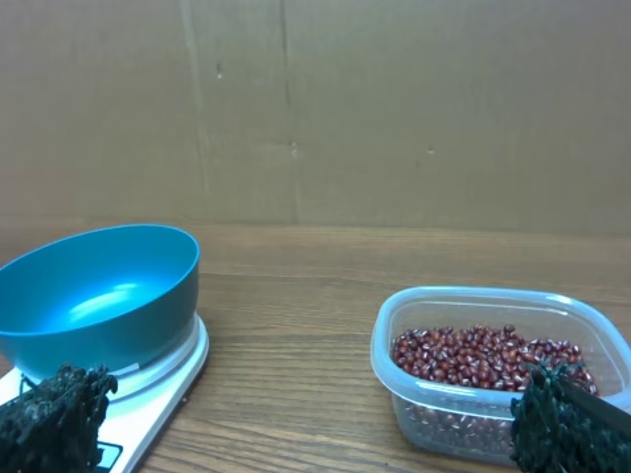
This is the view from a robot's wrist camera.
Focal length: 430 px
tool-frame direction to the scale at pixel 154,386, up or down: down
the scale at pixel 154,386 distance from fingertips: 27.3 centimetres
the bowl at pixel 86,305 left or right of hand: left
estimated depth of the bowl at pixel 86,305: 39.6 centimetres
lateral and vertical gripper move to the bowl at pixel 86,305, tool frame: left: 21.5 centimetres, then down: 15.2 centimetres
